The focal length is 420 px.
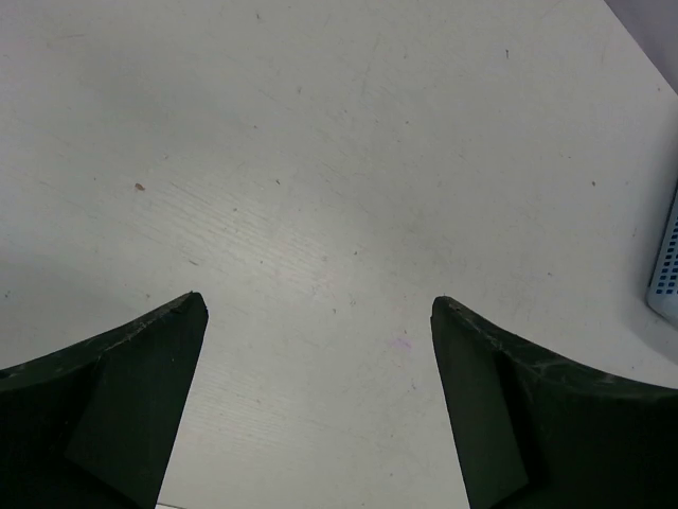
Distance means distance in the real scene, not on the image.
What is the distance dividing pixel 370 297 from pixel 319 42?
0.756ft

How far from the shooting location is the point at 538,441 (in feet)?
0.24

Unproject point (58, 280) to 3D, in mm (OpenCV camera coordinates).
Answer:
(-186, 15, 281)

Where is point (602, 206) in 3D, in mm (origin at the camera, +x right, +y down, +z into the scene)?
(355, -68, 538)

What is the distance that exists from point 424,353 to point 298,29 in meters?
0.32

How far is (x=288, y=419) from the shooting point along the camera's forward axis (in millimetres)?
356

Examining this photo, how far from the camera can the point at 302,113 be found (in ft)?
1.17

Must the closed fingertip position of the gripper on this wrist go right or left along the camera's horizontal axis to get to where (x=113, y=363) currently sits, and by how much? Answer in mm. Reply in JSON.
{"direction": "left", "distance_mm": 42}

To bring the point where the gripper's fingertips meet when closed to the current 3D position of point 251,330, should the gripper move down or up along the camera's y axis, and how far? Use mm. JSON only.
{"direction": "down", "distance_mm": 42}

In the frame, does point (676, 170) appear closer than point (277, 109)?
No

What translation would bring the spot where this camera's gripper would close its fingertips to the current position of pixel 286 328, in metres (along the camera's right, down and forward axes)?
(-0.032, 0.042, 0.204)

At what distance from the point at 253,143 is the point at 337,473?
30.0cm

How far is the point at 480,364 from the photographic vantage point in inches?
3.96

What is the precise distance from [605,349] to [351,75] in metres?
0.48

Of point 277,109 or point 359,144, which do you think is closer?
point 277,109

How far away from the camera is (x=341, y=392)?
0.38 meters

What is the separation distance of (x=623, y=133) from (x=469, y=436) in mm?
613

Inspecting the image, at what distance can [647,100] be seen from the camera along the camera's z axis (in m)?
0.58

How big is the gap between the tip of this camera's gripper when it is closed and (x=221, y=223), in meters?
0.20

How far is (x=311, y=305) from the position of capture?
14.27 inches

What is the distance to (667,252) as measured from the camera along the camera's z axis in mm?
581

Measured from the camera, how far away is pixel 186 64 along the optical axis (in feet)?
1.03

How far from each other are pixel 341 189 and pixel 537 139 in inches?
10.56

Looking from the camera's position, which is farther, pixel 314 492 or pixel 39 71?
pixel 314 492

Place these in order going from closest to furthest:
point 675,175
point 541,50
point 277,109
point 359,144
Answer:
point 277,109 < point 359,144 < point 541,50 < point 675,175

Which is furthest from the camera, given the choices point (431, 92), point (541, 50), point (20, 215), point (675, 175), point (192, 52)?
point (675, 175)

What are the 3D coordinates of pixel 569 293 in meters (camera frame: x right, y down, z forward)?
(0.297, 0.043, 0.514)
